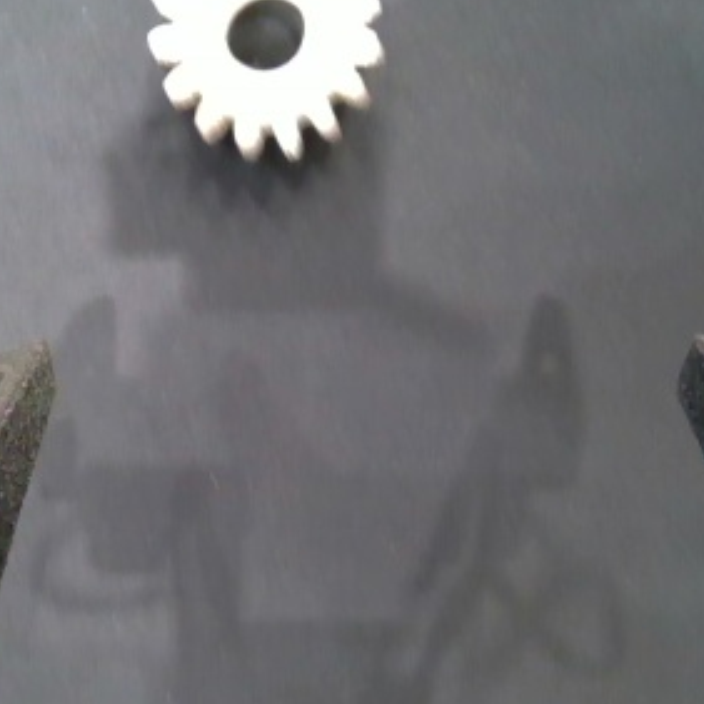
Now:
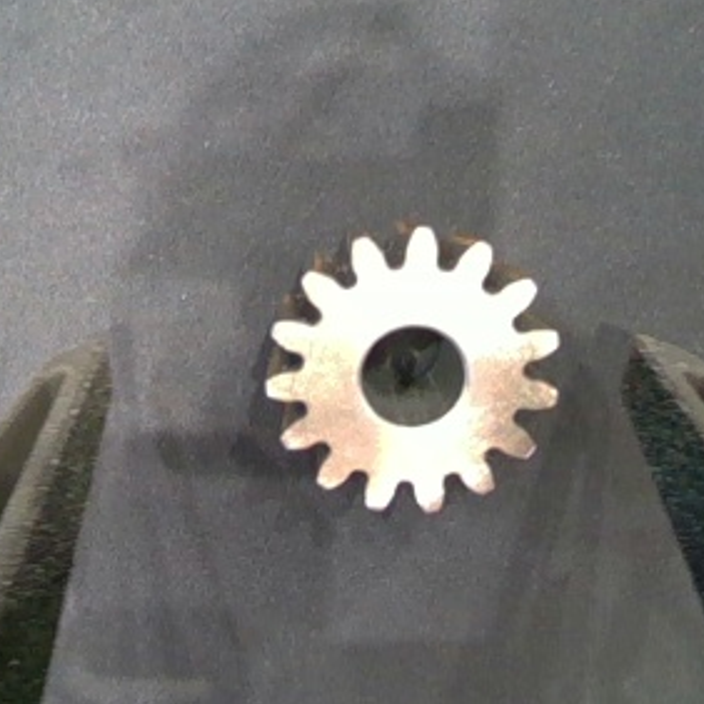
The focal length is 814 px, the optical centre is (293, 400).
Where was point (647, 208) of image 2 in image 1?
out of view
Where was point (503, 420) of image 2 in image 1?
[342, 69]
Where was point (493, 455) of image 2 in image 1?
[350, 141]
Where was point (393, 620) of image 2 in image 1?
[280, 298]
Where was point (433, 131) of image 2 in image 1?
out of view
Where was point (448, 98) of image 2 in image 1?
out of view
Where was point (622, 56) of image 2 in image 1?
out of view
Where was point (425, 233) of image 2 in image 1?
out of view
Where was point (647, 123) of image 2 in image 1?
out of view
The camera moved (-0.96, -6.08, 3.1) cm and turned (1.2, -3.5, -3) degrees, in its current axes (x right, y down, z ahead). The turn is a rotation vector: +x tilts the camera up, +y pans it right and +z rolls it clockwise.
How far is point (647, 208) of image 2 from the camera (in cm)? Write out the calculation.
Match in image 1: out of view, so can't triangulate
Depth by eye ≈ 13.1 cm
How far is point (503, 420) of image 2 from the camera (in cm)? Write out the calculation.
Match in image 1: (342, 69)
Lens distortion: small
Corrected for the turn = (342, 69) rotated by (-1.2, 3.5, 3) degrees = (408, 91)
Disparity in y = 91 − 420 = -329 px
Pixels from centre = 91 − 400 = -309 px
Depth = (focal length × move down − pixels from centre × move ahead) / disparity = (814 × (-6.08) − (-309) × 3.1) / (-329) = (-4949.12 − (-957.9)) / (-329) = -3991.22 / (-329) = 12.1 cm
